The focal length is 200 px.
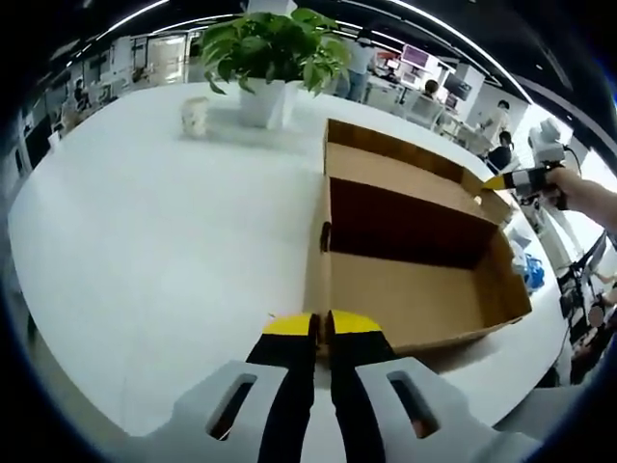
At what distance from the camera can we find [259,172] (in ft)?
1.083

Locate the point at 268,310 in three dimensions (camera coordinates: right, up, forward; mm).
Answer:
(-49, -86, 188)

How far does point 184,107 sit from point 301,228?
1.220 ft

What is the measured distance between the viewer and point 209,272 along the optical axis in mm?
198

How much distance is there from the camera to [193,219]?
237 millimetres

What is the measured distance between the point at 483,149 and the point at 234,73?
12.257 ft

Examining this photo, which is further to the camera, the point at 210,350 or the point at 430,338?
the point at 430,338

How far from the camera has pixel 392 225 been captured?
9.49 inches

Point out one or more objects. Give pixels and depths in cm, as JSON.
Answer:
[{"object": "potted green plant", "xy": [270, 58], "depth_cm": 29.7}, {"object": "round white table", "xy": [144, 241], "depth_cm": 19.4}]

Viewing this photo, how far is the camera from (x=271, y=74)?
31.9 centimetres

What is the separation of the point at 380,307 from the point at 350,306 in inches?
1.40

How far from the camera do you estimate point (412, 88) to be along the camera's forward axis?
2112mm

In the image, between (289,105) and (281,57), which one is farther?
(289,105)

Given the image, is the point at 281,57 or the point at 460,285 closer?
the point at 460,285

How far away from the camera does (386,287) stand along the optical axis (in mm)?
227

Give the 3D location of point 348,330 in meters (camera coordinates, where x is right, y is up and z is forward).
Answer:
(0.014, -0.050, 0.086)

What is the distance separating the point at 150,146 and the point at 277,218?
37.8 centimetres

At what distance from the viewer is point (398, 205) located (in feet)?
0.729
